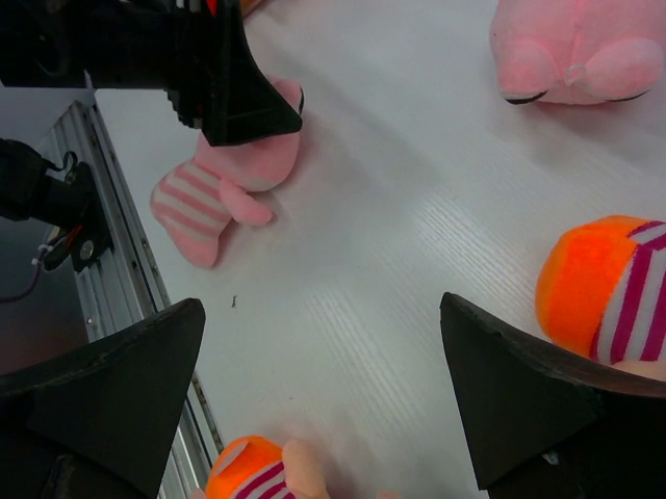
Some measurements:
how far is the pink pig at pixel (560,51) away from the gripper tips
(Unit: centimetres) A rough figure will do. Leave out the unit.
22
